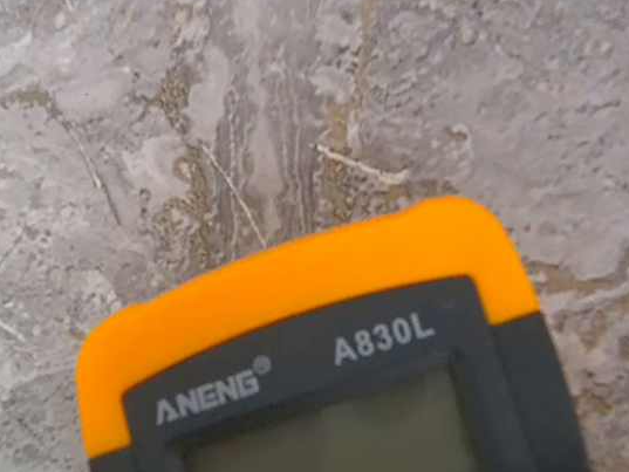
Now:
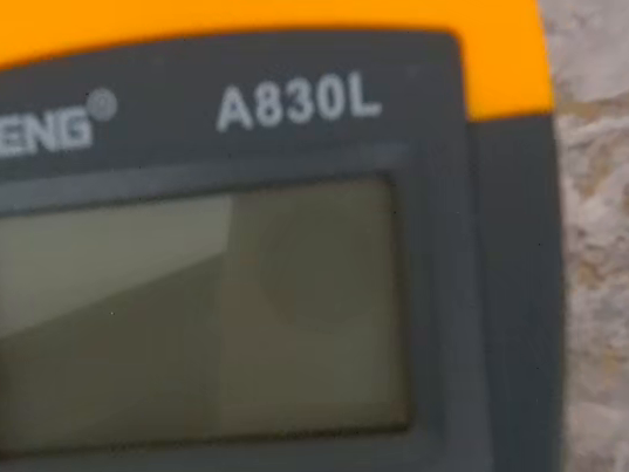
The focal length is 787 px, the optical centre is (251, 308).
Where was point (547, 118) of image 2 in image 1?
[539, 314]
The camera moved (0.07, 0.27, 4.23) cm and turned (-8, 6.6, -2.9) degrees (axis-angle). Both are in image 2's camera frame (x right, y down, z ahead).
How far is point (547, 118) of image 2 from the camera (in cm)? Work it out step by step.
Same point in image 1: (539, 314)
Lens distortion: small, but non-square pixels can throw off triangulation
Depth ~ 6.9 cm
